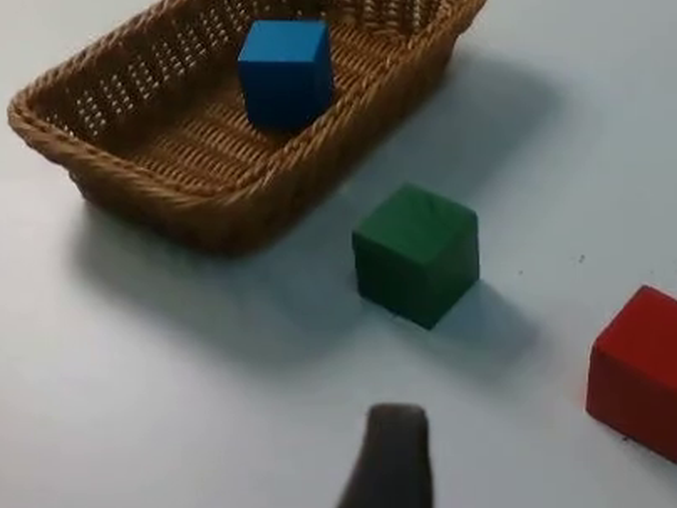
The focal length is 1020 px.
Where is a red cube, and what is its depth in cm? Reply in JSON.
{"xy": [662, 357], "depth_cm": 46.9}
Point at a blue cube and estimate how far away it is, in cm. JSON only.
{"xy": [285, 69], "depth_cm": 65.7}
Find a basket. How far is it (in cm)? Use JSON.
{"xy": [141, 116], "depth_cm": 70.5}
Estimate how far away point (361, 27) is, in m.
0.782
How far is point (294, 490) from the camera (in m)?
0.490
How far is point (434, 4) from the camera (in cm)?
73.9
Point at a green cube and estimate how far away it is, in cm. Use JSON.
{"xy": [416, 245], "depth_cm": 53.5}
